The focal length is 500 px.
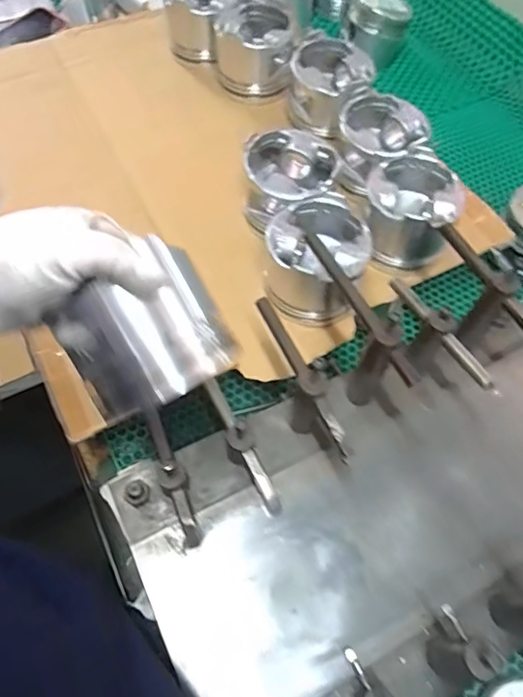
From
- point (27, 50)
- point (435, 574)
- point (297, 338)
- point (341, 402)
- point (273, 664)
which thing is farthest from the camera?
point (27, 50)

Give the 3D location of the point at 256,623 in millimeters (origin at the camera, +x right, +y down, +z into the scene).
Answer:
(-4, 199, 361)

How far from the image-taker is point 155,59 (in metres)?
0.767

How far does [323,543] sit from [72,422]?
247 mm

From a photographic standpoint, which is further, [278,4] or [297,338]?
[278,4]

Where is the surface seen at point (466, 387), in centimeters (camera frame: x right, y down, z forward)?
(19.5, 3.7, 47.5)

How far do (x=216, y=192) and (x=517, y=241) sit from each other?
399 mm

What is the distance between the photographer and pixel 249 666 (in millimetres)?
347

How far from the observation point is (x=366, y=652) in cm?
35.3

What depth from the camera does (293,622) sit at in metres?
0.362

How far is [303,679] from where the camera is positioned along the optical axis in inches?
13.49

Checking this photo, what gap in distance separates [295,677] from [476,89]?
960 millimetres

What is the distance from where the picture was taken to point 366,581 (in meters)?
0.375

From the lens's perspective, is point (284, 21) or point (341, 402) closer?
point (341, 402)

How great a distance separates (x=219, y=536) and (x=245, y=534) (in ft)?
0.067

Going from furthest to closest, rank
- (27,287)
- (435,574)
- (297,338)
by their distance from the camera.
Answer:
(297,338) → (435,574) → (27,287)

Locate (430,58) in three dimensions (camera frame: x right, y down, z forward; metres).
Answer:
(0.321, -0.549, 0.944)

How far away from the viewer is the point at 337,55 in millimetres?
643

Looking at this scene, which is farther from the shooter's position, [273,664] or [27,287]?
[273,664]

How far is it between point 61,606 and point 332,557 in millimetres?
212

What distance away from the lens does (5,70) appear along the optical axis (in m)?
0.737

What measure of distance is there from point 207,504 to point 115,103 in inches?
25.27

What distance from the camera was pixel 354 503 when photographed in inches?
15.92
